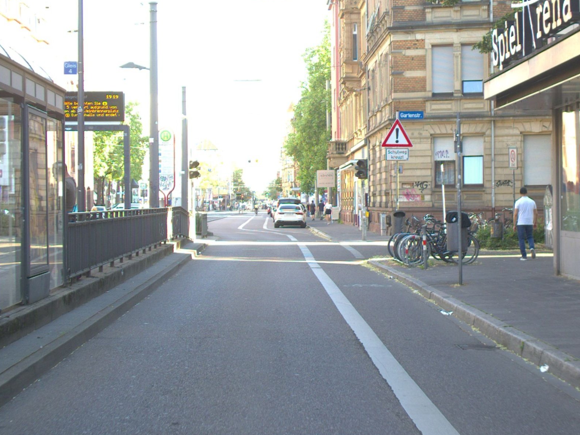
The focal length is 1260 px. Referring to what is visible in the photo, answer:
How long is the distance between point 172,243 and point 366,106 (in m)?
42.4

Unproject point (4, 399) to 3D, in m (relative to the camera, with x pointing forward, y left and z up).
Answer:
(9.16, 2.08, -1.32)

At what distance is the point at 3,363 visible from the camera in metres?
10.9

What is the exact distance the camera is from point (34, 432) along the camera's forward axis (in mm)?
8446

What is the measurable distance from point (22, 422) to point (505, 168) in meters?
42.9

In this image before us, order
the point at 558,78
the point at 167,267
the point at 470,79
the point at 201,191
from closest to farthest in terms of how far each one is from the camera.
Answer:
the point at 558,78 → the point at 167,267 → the point at 201,191 → the point at 470,79

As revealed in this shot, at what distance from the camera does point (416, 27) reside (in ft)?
167

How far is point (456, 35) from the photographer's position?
50.7m

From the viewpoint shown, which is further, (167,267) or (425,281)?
(167,267)

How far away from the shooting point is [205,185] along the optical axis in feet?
157

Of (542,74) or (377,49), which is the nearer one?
(542,74)

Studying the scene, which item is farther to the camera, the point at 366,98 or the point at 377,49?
the point at 366,98

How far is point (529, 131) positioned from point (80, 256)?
35618 mm

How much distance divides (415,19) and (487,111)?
15.5 feet

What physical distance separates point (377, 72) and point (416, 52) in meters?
13.1

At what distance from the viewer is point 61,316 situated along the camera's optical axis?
47.3ft

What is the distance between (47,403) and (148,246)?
16063 mm

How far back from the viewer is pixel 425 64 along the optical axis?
51.1 m

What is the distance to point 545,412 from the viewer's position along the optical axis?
960 cm

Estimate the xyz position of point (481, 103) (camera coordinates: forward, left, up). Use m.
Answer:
(50.47, -7.67, 4.54)

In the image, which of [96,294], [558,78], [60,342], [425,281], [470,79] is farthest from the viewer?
[470,79]

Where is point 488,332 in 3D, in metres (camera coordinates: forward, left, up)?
(15.62, -2.47, -1.41)

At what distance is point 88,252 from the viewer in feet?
57.3
